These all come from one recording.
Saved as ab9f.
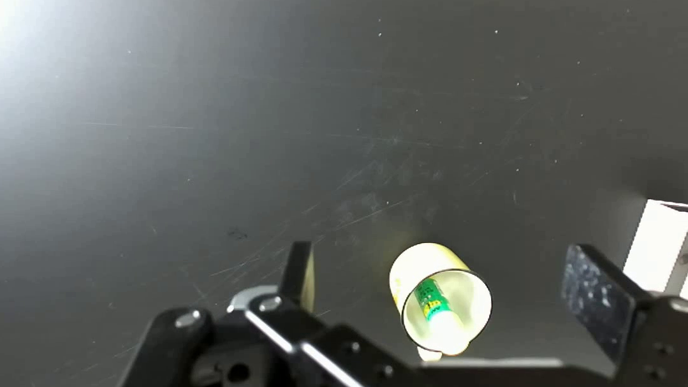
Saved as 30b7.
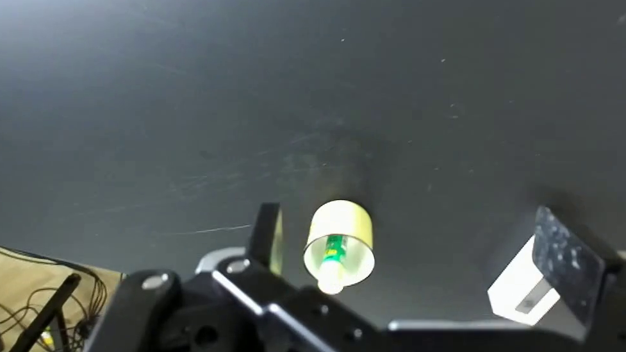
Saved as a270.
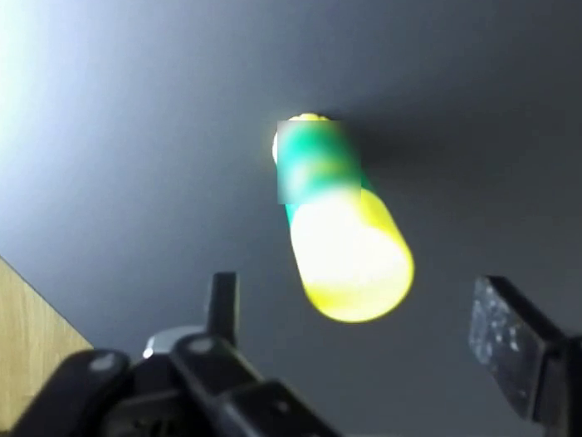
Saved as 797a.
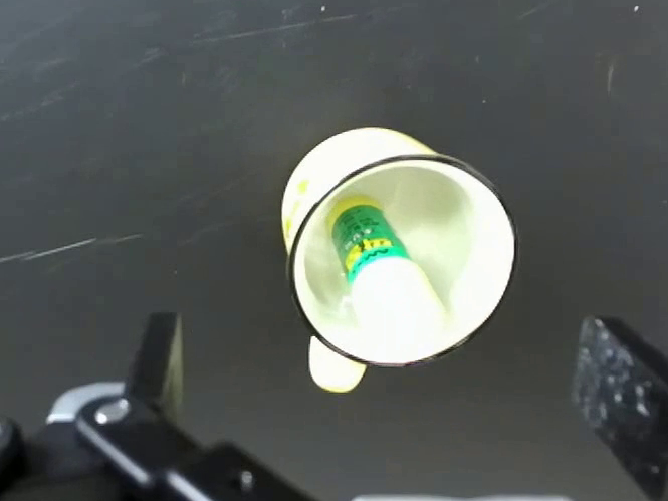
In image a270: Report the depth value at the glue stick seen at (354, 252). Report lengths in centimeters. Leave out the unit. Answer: 17.7
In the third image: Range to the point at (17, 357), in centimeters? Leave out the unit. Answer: 113.4
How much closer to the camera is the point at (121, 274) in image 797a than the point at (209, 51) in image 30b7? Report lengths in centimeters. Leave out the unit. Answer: 19.6
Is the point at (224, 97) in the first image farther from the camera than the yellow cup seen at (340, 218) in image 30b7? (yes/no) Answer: no
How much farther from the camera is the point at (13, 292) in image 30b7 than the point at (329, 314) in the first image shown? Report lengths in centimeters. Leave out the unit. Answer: 148.8
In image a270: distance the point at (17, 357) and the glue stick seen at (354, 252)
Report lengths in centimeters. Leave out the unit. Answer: 113.1
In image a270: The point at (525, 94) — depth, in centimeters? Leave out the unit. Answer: 27.1
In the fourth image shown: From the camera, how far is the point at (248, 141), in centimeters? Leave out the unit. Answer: 36.9
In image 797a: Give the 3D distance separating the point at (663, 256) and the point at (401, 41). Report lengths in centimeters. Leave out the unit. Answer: 19.2
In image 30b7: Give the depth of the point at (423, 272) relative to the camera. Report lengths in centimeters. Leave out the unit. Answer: 73.5
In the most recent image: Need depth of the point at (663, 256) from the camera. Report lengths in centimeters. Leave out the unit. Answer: 43.0
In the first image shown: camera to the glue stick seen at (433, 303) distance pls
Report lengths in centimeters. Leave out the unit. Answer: 47.2
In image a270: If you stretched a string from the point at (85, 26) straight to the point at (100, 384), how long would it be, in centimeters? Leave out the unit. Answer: 17.8
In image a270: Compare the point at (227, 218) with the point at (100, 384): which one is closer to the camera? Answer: point at (100, 384)
